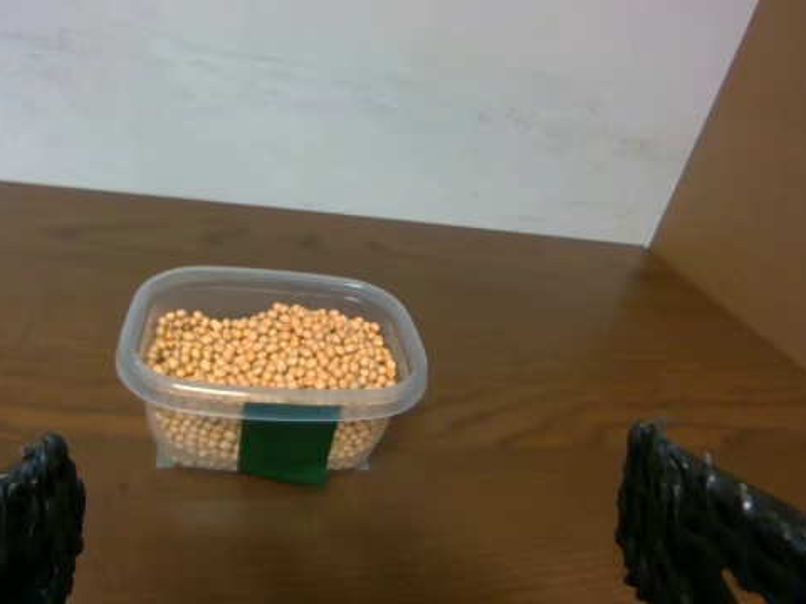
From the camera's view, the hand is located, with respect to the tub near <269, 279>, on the right.
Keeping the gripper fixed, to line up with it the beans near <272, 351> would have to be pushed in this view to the right.
